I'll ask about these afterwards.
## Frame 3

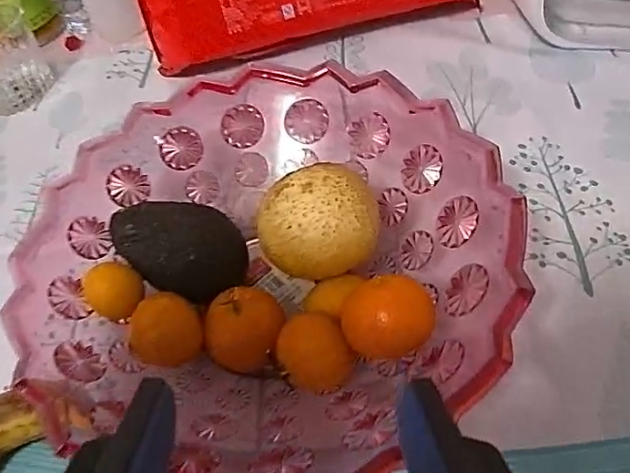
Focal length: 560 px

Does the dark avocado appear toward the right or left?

left

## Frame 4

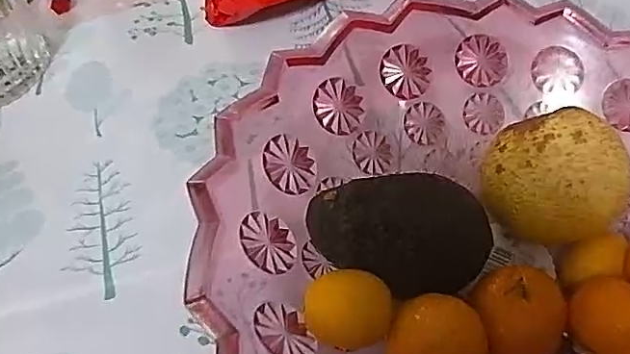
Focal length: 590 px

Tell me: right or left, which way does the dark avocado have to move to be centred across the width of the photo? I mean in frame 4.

left

